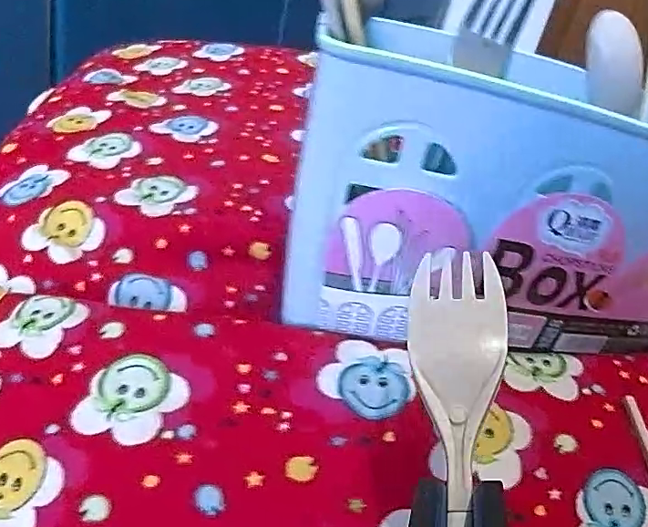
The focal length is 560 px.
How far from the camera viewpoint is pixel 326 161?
186 millimetres

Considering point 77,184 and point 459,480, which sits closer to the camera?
point 459,480

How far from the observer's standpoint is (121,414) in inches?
6.97

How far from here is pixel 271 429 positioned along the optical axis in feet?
0.59

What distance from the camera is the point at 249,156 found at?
0.32 meters

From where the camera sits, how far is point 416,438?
7.13 inches

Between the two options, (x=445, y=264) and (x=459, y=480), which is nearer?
(x=459, y=480)

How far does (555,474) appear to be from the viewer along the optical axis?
0.17 metres

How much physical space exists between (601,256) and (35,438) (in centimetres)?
21.6

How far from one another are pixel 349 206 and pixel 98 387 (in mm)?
107

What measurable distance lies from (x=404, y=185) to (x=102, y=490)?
0.449 ft

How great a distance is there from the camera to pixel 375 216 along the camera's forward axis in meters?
0.19

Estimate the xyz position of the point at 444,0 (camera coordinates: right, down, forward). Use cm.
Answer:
(29.9, -76.5, 147.4)

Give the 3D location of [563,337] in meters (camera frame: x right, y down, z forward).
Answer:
(0.102, 0.031, 0.224)

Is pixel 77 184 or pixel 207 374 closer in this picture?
pixel 207 374

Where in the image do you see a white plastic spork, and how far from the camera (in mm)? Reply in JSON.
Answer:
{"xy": [457, 309], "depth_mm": 141}

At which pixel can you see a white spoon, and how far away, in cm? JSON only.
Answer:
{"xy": [615, 58], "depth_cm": 20.6}

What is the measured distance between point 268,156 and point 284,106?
0.07 m

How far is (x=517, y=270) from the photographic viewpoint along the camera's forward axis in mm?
201
